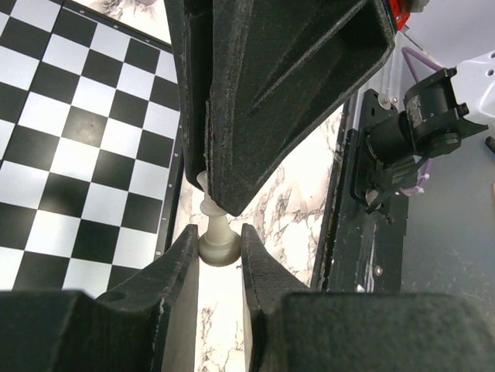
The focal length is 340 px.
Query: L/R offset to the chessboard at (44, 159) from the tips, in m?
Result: About 0.147 m to the left.
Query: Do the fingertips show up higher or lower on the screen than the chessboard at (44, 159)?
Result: In the photo, the fingertips appear lower than the chessboard at (44, 159).
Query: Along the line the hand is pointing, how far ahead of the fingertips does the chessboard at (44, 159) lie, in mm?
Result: Approx. 110 mm.
